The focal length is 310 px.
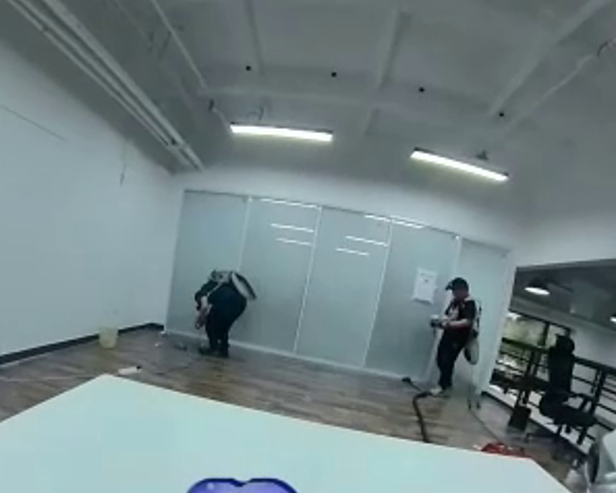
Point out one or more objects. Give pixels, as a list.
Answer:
- blue lid [241,491]

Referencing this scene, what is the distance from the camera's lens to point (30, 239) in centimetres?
207.5

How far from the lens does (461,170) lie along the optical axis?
4.979m

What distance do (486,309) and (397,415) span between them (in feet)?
8.922

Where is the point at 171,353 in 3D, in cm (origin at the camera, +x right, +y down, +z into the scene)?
(-153.9, 116.0, 316.0)

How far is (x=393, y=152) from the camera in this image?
4985 mm

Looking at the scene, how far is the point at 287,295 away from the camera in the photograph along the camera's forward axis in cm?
457.5

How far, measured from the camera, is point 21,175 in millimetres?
1972

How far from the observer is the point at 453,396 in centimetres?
379.4

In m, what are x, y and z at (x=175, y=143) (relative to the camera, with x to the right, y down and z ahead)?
(-1.624, -1.398, 3.923)

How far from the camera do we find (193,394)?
2133 millimetres

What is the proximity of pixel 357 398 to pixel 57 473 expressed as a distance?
3.161 m

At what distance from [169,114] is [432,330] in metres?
4.719

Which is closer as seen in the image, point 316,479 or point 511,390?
point 316,479

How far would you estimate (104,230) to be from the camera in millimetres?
3123

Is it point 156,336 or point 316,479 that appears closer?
point 316,479

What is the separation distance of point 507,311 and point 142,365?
16.731 feet

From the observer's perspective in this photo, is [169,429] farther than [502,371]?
No
